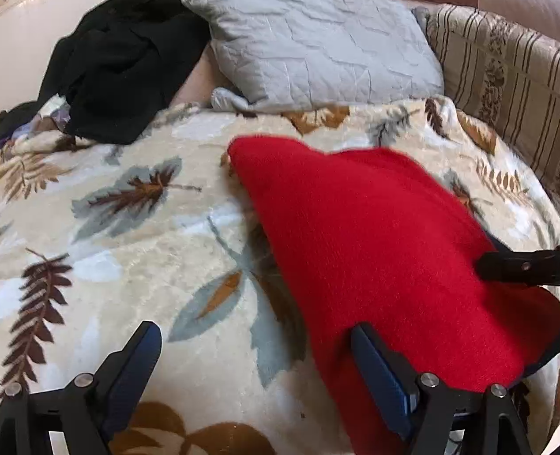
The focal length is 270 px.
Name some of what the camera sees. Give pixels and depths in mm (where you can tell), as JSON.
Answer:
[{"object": "small red garment", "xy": [378, 250], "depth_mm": 136}, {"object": "grey pillow", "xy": [312, 39], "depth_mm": 405}, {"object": "leaf-patterned blanket", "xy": [77, 257], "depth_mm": 194}, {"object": "striped cushion", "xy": [519, 79]}]

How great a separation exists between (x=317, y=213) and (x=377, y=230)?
3.6cm

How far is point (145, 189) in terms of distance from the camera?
0.273 m

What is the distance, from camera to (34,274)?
0.170 meters

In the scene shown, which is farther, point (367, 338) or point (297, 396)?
point (297, 396)

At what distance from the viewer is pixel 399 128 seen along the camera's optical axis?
1.307ft

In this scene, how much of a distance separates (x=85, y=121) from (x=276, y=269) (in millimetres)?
440

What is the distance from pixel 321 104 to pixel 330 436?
45.2 cm

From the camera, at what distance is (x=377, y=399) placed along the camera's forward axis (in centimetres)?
7.6

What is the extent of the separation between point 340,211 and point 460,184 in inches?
11.10

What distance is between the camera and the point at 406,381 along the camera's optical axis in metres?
0.068

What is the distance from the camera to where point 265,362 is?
0.147m

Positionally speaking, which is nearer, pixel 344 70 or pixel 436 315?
pixel 436 315

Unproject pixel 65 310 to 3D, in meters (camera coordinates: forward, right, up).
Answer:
(0.155, -0.166, -0.062)

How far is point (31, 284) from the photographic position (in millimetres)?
162

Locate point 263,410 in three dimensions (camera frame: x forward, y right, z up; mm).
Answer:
(124, -7, -99)

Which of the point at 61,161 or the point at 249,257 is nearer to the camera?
the point at 249,257

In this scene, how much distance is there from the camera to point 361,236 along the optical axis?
0.468 ft
